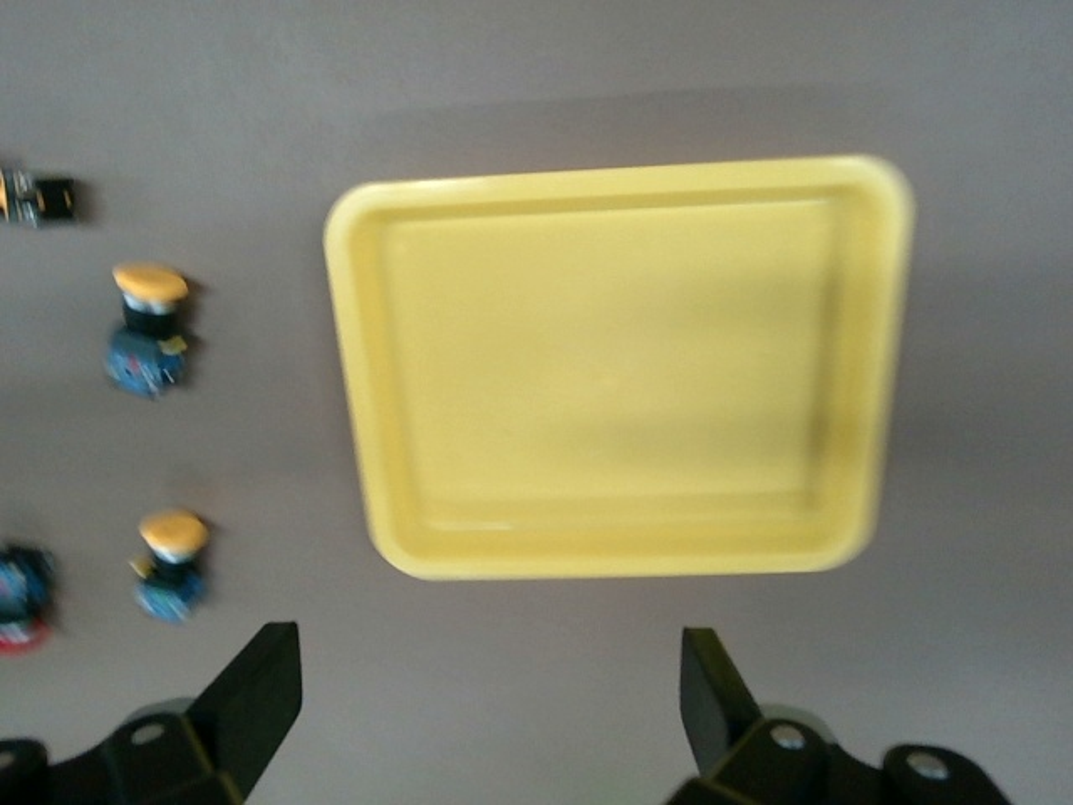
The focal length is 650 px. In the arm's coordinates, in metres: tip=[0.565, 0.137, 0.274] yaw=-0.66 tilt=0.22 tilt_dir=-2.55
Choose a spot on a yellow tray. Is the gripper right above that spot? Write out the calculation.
Yellow tray: at (616, 373)
Going straight down, the gripper lands at: (548, 362)
Offset right in the picture ≈ 0.044 m
Offset up in the picture ≈ -0.008 m
Picture right, in the arm's axes = (cos(yaw), sin(yaw)) = (cos(-0.66), sin(-0.66)) = (0.790, -0.613)
Picture up, in the arm's axes = (-sin(yaw), cos(yaw)) = (0.613, 0.790)
Move = offset right × picture right + offset up × picture up = 0.044 × (0.790, -0.613) + (-0.008) × (0.613, 0.790) = (0.030, -0.033) m
Target = tip + move = (0.565, 0.137) + (0.030, -0.033) = (0.595, 0.104) m
Length of the move = √(0.030² + (-0.033)²) = 0.045 m
Lined up (within 0.02 m)? 0.045 ≥ 0.02, so no
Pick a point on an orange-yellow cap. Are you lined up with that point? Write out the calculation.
Orange-yellow cap: at (155, 284)
Going straight down, the gripper lands at: (548, 362)
Offset right in the picture ≈ -0.243 m
Offset up in the picture ≈ 0.056 m
Picture right, in the arm's axes = (cos(yaw), sin(yaw)) = (cos(-0.66), sin(-0.66)) = (0.790, -0.613)
Picture up, in the arm's axes = (-sin(yaw), cos(yaw)) = (0.613, 0.790)
Move = offset right × picture right + offset up × picture up = -0.243 × (0.790, -0.613) + 0.056 × (0.613, 0.790) = (-0.158, 0.193) m
Target = tip + move = (0.565, 0.137) + (-0.158, 0.193) = (0.407, 0.330) m
Length of the move = √((-0.158)² + 0.193²) = 0.249 m
Lined up (within 0.02 m)? 0.249 ≥ 0.02, so no
